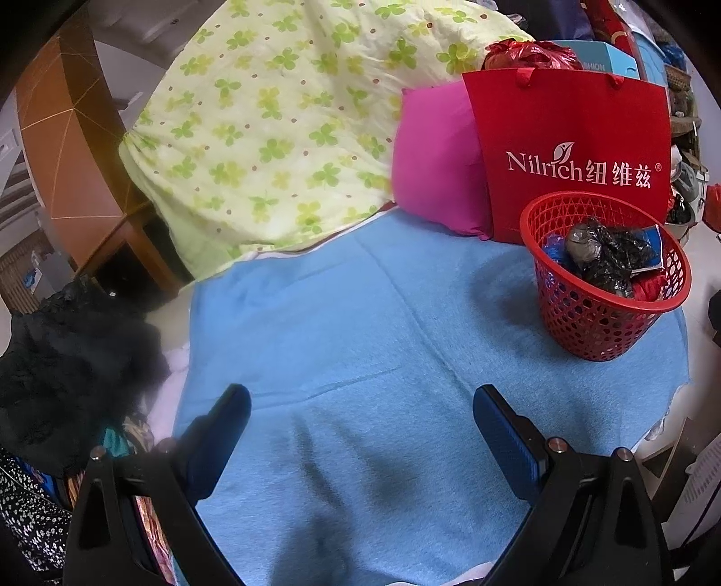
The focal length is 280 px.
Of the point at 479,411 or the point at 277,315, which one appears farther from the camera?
the point at 277,315

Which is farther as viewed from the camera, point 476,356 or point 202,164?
point 202,164

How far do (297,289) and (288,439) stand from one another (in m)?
0.387

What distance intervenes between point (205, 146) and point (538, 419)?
1.216 meters

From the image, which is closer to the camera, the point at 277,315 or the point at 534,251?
the point at 534,251

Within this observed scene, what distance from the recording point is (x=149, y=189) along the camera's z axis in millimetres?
791

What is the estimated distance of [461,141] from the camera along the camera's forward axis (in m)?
0.440

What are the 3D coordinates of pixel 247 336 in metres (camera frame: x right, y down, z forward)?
(-0.256, 0.061, 0.590)

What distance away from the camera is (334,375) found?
0.411 meters

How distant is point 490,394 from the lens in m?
0.099

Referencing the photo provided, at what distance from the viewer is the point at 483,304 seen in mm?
395

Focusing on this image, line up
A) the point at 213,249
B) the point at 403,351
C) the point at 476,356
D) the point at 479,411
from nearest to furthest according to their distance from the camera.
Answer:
the point at 479,411
the point at 476,356
the point at 403,351
the point at 213,249

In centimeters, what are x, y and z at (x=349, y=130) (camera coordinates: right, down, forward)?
(-4.0, -66.1, 86.6)

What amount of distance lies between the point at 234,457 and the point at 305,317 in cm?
30.6

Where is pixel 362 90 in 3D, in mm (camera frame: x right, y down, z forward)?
(9, -704, 685)

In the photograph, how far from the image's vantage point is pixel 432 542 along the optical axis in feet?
0.629

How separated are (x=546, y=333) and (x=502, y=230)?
24.3 cm

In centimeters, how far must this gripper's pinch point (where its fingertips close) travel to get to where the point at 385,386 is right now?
24.2

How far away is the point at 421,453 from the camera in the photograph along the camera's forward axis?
272 millimetres

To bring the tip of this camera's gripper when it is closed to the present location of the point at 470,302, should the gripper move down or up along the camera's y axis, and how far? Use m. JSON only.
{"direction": "up", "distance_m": 0.046}

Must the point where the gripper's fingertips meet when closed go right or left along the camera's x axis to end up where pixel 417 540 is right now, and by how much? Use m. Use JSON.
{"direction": "right", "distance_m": 0.057}

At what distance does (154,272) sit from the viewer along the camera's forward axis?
84.0 cm

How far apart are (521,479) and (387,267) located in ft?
1.712

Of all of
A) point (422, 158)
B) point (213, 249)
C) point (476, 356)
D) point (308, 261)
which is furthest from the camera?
point (213, 249)

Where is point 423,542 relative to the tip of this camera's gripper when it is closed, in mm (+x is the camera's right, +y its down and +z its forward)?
(62, 193, 65)

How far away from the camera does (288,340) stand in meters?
0.522

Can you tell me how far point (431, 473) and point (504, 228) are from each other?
0.437 metres
